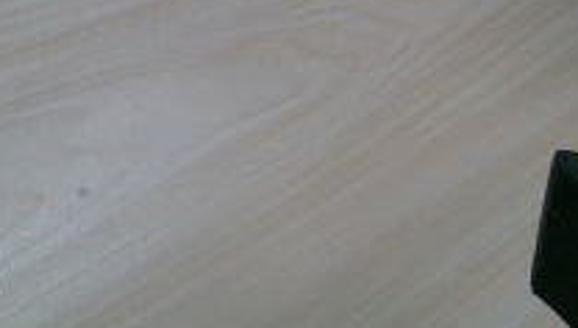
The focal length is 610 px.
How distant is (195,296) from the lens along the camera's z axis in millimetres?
205

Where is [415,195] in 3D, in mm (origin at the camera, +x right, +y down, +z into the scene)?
(50, 13, 256)

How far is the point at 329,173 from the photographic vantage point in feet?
0.793

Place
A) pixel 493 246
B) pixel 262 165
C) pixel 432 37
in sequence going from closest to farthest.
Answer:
pixel 262 165
pixel 493 246
pixel 432 37

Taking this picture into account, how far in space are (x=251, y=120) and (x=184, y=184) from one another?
3.8 cm

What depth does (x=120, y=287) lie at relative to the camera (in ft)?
0.641

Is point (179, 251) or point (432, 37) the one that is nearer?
point (179, 251)

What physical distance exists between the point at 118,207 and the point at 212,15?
90 millimetres

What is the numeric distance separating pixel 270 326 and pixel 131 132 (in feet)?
0.277

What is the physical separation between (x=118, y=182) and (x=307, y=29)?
0.108 m

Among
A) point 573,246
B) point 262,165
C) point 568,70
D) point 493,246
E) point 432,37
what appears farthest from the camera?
point 568,70

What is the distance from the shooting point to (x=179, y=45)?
23.2 centimetres

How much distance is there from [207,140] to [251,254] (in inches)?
1.77

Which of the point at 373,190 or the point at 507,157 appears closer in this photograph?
the point at 373,190

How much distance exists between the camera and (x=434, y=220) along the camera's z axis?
25.6 cm

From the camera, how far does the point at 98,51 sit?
21.7 centimetres

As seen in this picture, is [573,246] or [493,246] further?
[493,246]

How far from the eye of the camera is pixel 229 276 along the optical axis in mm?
212

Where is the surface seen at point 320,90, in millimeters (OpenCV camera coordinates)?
(12, -31, 253)

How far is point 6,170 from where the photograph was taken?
191 millimetres

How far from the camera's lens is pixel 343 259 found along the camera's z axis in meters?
0.233

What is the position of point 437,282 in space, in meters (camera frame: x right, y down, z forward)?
(0.057, 0.046, 0.247)

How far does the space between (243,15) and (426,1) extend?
0.096 m
